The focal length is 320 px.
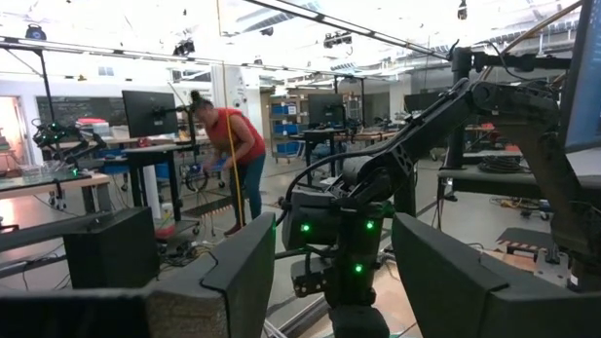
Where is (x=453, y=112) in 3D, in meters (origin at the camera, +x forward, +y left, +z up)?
(0.396, -0.195, 0.072)

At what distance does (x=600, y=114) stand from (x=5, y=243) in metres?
3.066

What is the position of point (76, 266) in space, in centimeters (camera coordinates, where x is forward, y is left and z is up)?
(203.4, 144.0, -62.6)

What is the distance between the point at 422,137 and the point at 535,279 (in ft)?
1.181

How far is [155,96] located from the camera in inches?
121.80

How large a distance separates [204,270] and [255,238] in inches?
0.79

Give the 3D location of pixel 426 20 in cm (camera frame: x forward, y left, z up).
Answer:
(511.6, -206.5, 243.2)

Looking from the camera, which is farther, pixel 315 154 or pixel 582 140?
pixel 315 154

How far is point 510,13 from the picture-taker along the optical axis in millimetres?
4673

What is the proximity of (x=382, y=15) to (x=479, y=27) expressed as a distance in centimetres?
155.9

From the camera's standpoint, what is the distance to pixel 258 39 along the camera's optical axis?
5567 mm

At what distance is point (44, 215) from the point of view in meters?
2.643

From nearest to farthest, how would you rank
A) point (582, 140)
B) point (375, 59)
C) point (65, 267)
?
point (582, 140) < point (65, 267) < point (375, 59)

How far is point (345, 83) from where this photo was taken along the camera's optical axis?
5647 mm

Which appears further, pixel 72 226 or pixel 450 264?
pixel 72 226

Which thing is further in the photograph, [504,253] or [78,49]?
[78,49]

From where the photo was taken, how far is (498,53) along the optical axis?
0.952 meters

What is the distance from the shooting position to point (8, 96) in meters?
3.670

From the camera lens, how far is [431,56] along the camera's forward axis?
5337 mm

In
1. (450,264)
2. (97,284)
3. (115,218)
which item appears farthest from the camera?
(115,218)

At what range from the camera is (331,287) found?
40.7 centimetres

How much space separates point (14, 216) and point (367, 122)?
4.797 m

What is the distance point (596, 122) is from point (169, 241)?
3.274m
